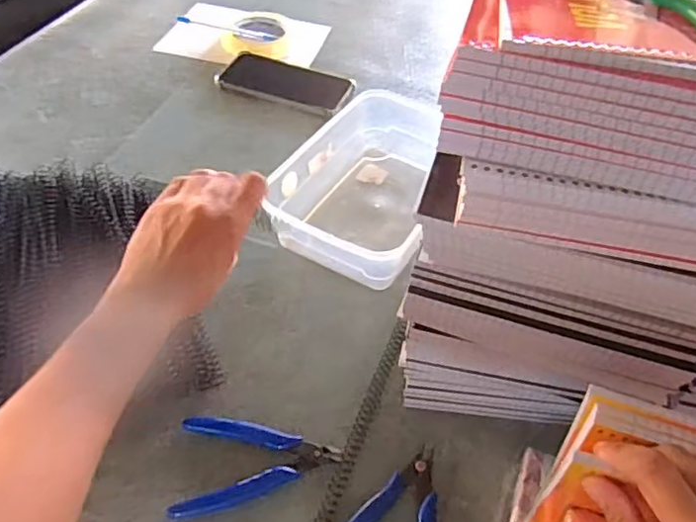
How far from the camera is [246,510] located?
464 millimetres

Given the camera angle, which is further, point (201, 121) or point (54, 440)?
point (201, 121)

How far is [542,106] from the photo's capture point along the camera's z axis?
0.262 meters

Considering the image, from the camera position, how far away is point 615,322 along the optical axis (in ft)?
1.224

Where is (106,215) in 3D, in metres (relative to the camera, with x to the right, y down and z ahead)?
(-0.208, -0.043, 0.563)

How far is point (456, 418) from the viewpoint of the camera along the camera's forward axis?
500 mm

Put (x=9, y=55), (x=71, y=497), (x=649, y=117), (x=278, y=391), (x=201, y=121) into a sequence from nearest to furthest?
1. (x=649, y=117)
2. (x=71, y=497)
3. (x=278, y=391)
4. (x=201, y=121)
5. (x=9, y=55)

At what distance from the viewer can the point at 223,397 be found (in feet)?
1.709

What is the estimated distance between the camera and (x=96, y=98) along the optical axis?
31.52 inches

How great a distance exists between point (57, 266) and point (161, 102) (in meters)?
0.339

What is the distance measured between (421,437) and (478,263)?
187mm

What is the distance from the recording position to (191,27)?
2.854 feet

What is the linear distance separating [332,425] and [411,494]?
0.273 feet

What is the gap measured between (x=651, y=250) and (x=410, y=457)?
0.851ft

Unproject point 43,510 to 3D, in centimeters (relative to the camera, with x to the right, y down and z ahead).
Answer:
(-13.8, 11.5, 31.4)

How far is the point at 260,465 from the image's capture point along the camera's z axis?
0.484 meters

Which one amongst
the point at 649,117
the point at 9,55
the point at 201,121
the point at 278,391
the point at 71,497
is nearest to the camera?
the point at 649,117

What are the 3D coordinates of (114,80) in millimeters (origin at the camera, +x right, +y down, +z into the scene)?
(-299, -241, 821)

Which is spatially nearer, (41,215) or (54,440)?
(54,440)

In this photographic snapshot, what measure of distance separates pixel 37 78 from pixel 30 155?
0.527ft

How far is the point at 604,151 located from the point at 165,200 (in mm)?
300

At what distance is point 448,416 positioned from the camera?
501 mm

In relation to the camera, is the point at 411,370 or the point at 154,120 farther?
the point at 154,120
